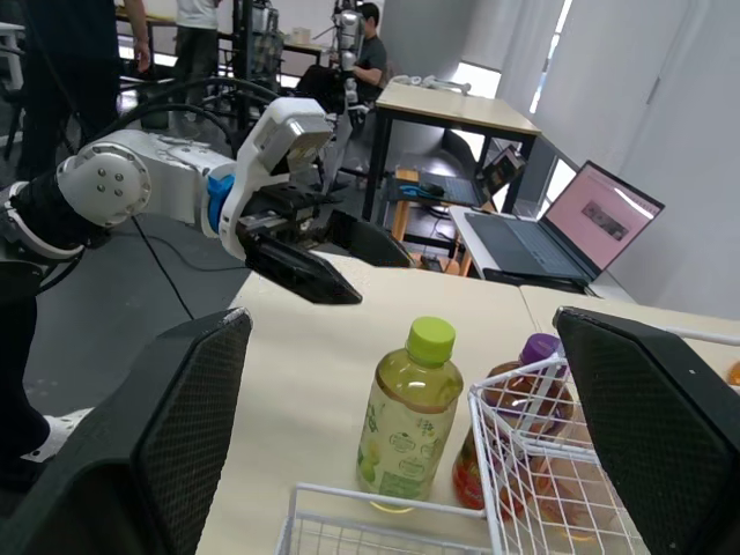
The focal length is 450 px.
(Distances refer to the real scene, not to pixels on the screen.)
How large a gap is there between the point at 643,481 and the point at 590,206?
121.3cm

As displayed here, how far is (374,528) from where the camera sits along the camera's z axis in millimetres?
338

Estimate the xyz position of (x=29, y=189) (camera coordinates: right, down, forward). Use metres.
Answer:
(-0.258, -0.073, 0.342)

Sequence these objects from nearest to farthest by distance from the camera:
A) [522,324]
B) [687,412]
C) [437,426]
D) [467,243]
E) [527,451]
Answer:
[687,412] → [527,451] → [437,426] → [522,324] → [467,243]

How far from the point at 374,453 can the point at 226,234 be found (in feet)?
0.638

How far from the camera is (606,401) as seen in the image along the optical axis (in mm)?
84

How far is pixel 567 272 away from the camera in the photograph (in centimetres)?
103.6

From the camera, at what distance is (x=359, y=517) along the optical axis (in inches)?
13.74

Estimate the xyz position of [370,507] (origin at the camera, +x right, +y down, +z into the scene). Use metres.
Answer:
(0.002, 0.177, 0.357)

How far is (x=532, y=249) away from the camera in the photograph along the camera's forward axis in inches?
44.11

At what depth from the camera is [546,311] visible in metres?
0.665

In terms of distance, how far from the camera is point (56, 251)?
35.3cm

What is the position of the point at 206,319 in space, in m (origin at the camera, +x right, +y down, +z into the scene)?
(-0.032, 0.007, 0.089)

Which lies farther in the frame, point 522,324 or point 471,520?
point 522,324

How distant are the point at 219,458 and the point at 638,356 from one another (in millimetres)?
75

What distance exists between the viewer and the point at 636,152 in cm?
124.4

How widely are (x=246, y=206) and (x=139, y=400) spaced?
10.44 inches

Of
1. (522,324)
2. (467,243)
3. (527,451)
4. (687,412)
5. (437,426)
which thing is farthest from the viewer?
(467,243)

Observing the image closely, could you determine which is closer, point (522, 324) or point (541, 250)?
point (522, 324)

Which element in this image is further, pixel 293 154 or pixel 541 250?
pixel 541 250

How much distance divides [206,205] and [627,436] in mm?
319

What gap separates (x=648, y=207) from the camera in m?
1.007

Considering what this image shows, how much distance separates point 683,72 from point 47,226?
53.96 inches
